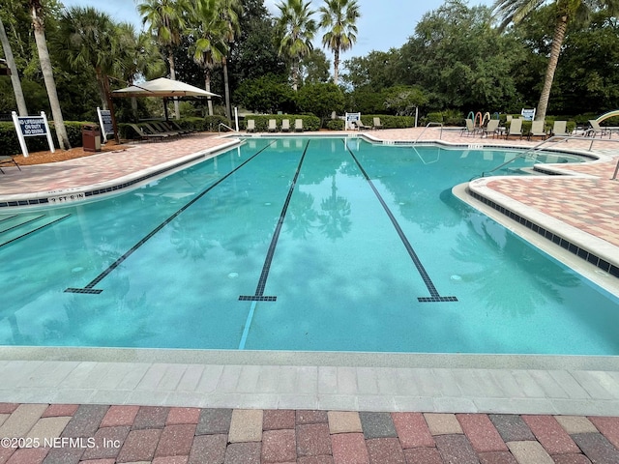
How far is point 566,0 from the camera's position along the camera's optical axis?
47.1ft

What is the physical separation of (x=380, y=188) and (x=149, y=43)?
17.9m

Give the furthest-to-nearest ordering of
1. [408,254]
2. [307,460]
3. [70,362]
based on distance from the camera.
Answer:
[408,254] > [70,362] > [307,460]

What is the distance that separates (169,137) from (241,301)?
1670 cm

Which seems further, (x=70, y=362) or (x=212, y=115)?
(x=212, y=115)

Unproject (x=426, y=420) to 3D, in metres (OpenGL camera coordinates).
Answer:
(0.61, -0.98, -1.79)

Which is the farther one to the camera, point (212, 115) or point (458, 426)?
point (212, 115)

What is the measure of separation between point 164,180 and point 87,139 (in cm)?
557

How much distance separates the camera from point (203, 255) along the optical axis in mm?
4637

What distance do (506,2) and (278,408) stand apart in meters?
21.0

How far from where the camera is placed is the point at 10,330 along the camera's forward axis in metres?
3.01

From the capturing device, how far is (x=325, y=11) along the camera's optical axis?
2453 cm

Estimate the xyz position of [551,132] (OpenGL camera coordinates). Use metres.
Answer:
(11.34, 4.64, -16.05)

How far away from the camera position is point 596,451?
1.62 m

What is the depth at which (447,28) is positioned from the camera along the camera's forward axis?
2834cm

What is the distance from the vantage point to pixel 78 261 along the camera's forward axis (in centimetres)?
448

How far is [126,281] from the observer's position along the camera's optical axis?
3.93 m

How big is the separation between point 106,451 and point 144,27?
25.0 meters

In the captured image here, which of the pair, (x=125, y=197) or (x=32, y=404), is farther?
(x=125, y=197)

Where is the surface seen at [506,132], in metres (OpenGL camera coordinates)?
(9.77, 4.92, -17.02)

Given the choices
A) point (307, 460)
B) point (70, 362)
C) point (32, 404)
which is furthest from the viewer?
point (70, 362)

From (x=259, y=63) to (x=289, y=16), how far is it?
15.2 ft

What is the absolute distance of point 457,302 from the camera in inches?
135
